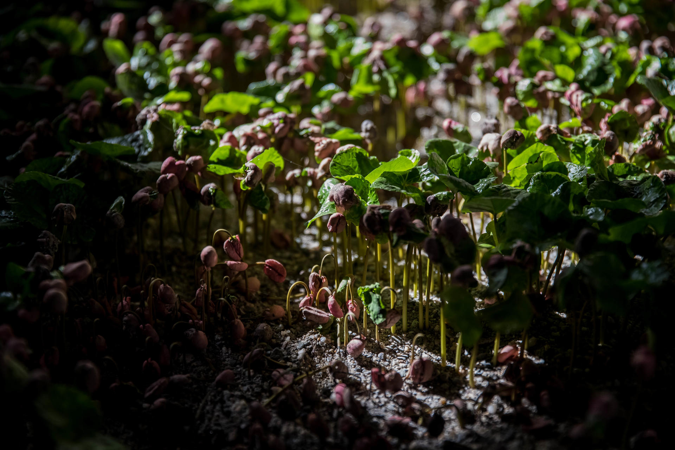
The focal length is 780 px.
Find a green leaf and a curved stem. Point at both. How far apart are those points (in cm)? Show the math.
Green leaf: pixel (630, 194), depth ~ 37.0 cm
Curved stem: pixel (391, 278), depth ~ 40.1 cm
Offset across the image ~ 11.9 cm
Depth offset = 40.1 - 37.0 = 3.1 cm
Distance = sqrt(offset across the image**2 + depth offset**2) = sqrt(11.9**2 + 3.1**2) = 12.3 cm
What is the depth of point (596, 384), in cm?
35.8
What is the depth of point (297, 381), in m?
0.372
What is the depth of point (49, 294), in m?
0.332
